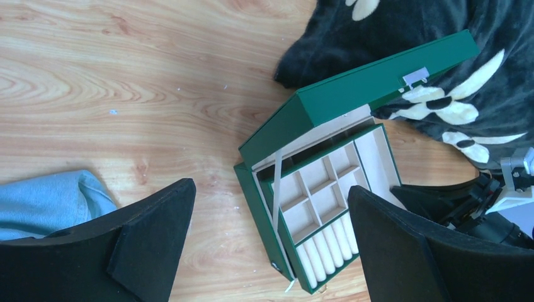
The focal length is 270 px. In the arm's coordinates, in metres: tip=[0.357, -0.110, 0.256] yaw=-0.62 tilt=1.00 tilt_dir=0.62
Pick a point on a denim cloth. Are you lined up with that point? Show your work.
Denim cloth: pixel (50, 202)
Spot straight below the gripper: (190, 173)
Error right in the image ≈ -0.143 m
Error up in the image ≈ -0.030 m
Image right, in the arm's axes = (cos(yaw), sin(yaw)) = (cos(-0.62), sin(-0.62)) = (0.814, -0.581)
Image up, in the arm's axes = (-sin(yaw), cos(yaw)) = (0.581, 0.814)
Move = error right × image right + error up × image up = -0.143 × (0.814, -0.581) + (-0.030) × (0.581, 0.814) = (-0.134, 0.059) m
Goal = tip + move = (0.357, -0.110) + (-0.134, 0.059) = (0.223, -0.051) m
Distance to move = √((-0.134)² + 0.059²) = 0.146 m
Lined up (within 0.02 m)? 0.146 ≥ 0.02, so no
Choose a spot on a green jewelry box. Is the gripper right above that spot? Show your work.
Green jewelry box: pixel (323, 133)
Spot straight below the gripper: (190, 173)
Error right in the image ≈ 0.172 m
Error up in the image ≈ 0.060 m
Image right, in the arm's axes = (cos(yaw), sin(yaw)) = (cos(-0.62), sin(-0.62)) = (0.814, -0.581)
Image up, in the arm's axes = (-sin(yaw), cos(yaw)) = (0.581, 0.814)
Move = error right × image right + error up × image up = 0.172 × (0.814, -0.581) + 0.060 × (0.581, 0.814) = (0.175, -0.051) m
Goal = tip + move = (0.357, -0.110) + (0.175, -0.051) = (0.532, -0.161) m
Distance to move = √(0.175² + (-0.051)²) = 0.182 m
Lined up (within 0.02 m)? 0.182 ≥ 0.02, so no
